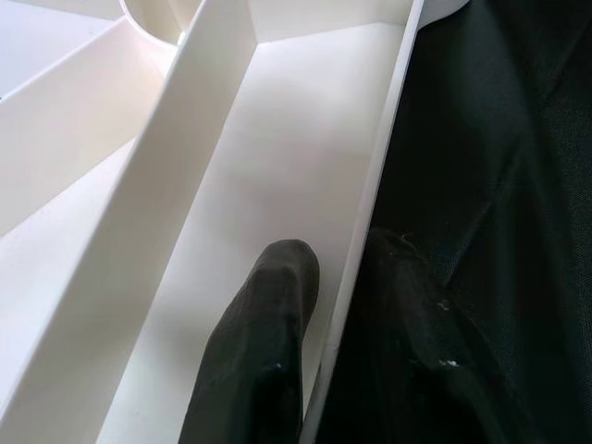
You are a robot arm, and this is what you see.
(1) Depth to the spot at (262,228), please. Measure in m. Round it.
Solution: Looks like 0.13 m.
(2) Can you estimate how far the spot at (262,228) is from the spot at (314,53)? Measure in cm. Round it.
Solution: About 8 cm apart.
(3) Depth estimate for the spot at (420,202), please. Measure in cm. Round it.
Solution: About 12 cm.
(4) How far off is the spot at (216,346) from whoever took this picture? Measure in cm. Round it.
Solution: Its depth is about 6 cm.
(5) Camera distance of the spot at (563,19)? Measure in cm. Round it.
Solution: Maybe 14 cm.
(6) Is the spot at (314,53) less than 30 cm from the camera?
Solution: yes
